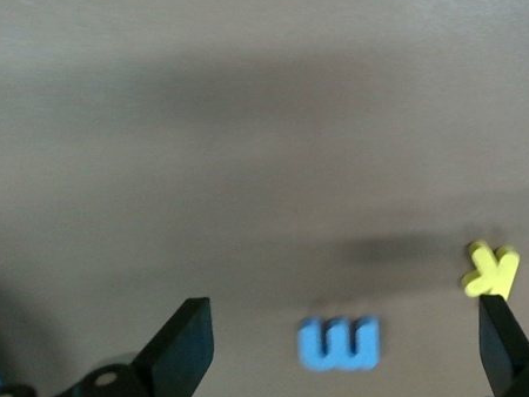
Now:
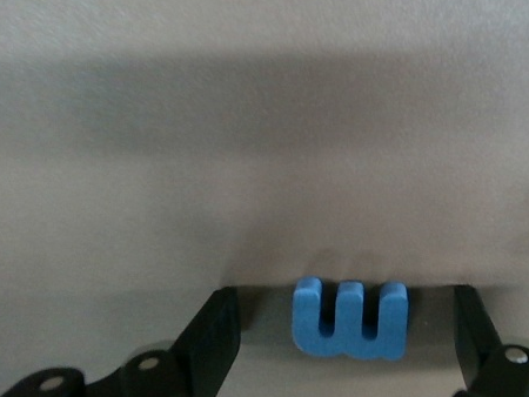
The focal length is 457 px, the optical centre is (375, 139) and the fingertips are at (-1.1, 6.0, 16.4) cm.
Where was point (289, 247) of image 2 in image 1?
[293, 298]
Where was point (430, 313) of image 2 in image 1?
[394, 333]
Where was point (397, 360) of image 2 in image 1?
[372, 367]
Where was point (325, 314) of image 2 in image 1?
[321, 342]
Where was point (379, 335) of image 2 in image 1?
[359, 353]
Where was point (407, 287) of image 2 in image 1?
[378, 318]
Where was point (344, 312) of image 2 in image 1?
[334, 340]
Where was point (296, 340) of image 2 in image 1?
[302, 361]
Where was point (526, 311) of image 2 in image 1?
[456, 330]
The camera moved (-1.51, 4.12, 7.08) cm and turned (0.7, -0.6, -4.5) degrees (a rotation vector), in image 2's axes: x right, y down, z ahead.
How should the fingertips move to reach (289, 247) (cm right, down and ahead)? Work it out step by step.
Match in image 1: (293, 298)
Lens distortion: small
Without the rotation = (293, 298) rotated by (-0.7, 0.6, 4.5) degrees = (285, 297)
Shift in y = 297 - 247 = 50 px
Pixels from centre = 297 - 139 = 158 px
Depth = (focal length · move down - pixels from centre · move ahead) / shift = (457 · 4.12 - 158 · 7.08) / 50 = (1882.84 - 1118.64) / 50 = 764.2 / 50 = 15.3 cm
Right of the camera = (x - centre x) · depth / focal length = (289 - 375) · 15.3 / 457 = -2.9 cm
Down from the camera = (y - centre y) · depth / focal length = (247 - 139) · 15.3 / 457 = 3.6 cm
Offset = (right, down, depth) - fingertips = (-2.9, 3.6, 15.3) - (-1.1, 6.0, 16.4) = (-1.8, -2.4, -1.1) cm
Would the fingertips close on that exact spot? no
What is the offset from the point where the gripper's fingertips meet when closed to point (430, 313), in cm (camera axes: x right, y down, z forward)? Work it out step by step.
Match in image 1: (394, 333)
Lens distortion: small
Without the rotation = (394, 333) rotated by (-0.7, 0.6, 4.5) degrees = (383, 341)
Shift in x = 383 - 430 = -47 px
Pixels from centre = 383 - 375 = 8 px
Depth = (focal length · move right - pixels from centre · move ahead) / shift = (457 · (-1.51) - 8 · 7.08) / (-47) = (-690.07 - 56.64) / (-47) = -746.71 / (-47) = 15.9 cm
Right of the camera = (x - centre x) · depth / focal length = (430 - 375) · 15.9 / 457 = 1.9 cm
Down from the camera = (y - centre y) · depth / focal length = (313 - 139) · 15.9 / 457 = 6.1 cm
Offset = (right, down, depth) - fingertips = (1.9, 6.1, 15.9) - (-1.1, 6.0, 16.4) = (3.0, 0.1, -0.5) cm
Would the fingertips close on that exact spot? maybe
